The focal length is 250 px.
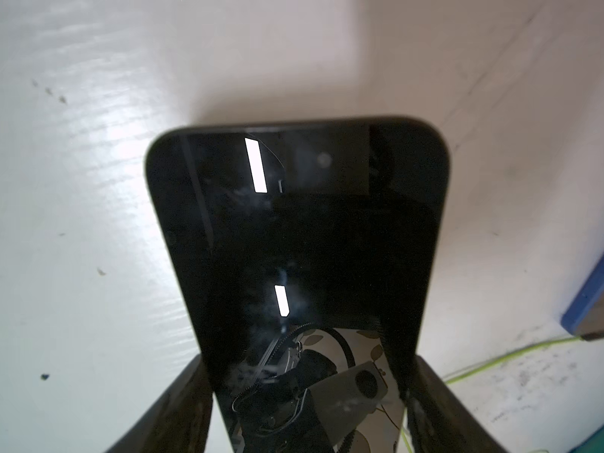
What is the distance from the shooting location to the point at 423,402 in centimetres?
7.8

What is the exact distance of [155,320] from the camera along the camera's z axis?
106mm

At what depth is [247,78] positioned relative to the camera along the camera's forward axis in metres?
0.068

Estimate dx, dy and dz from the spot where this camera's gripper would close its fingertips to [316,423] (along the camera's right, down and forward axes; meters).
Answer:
(0.003, 0.022, 0.004)

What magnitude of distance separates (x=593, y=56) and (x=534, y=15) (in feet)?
0.099

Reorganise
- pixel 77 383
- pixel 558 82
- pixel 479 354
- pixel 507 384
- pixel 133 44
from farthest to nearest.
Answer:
pixel 507 384 > pixel 479 354 > pixel 77 383 > pixel 558 82 > pixel 133 44

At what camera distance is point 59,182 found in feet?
0.246

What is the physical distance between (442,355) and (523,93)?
0.466ft

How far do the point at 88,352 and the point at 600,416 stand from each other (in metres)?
0.500

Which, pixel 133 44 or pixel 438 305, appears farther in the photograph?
pixel 438 305

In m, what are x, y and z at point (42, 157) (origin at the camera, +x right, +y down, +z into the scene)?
(-0.071, -0.018, 0.071)

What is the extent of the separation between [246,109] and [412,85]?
51 mm

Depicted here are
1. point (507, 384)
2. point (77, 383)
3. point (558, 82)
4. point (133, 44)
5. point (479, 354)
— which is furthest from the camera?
point (507, 384)

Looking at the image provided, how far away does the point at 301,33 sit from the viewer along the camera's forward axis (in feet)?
0.214

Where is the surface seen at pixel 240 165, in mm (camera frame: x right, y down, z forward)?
(-17, -16, 69)

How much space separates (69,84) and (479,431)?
129mm

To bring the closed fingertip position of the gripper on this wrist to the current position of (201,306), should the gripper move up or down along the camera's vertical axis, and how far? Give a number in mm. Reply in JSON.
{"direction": "up", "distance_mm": 26}

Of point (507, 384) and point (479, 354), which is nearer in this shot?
point (479, 354)

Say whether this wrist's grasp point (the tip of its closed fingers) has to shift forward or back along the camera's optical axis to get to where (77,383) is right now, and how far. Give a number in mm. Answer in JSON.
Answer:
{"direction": "forward", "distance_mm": 22}

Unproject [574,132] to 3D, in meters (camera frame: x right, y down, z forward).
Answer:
(0.105, -0.034, 0.094)

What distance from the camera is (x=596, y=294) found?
5.55 inches

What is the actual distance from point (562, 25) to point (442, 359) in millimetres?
164

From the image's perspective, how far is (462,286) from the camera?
0.128 meters

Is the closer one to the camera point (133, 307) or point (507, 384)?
point (133, 307)

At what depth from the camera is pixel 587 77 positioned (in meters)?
0.084

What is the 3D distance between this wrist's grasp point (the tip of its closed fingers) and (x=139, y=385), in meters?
0.089

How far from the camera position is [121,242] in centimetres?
8.7
